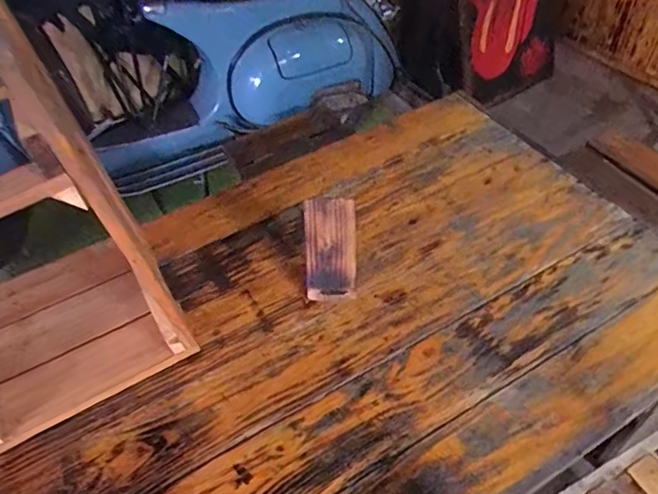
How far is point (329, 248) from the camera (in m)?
0.79
